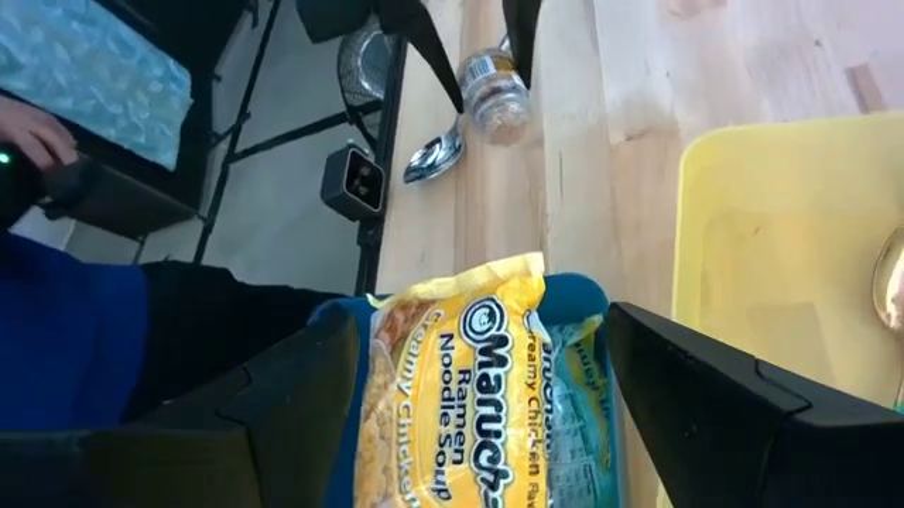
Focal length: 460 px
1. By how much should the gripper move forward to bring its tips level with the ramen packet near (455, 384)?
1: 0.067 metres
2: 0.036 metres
1
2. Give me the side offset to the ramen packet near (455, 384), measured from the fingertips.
0.008 metres to the left
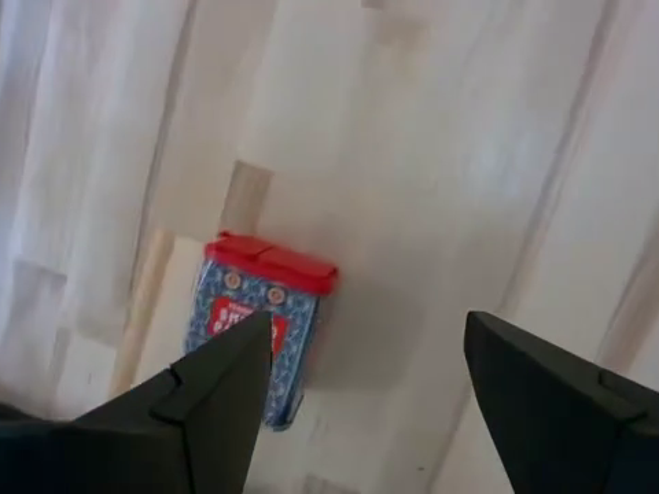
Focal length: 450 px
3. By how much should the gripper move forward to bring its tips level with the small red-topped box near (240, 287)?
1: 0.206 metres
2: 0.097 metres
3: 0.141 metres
2
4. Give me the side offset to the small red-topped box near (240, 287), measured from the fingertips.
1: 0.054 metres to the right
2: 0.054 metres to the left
2
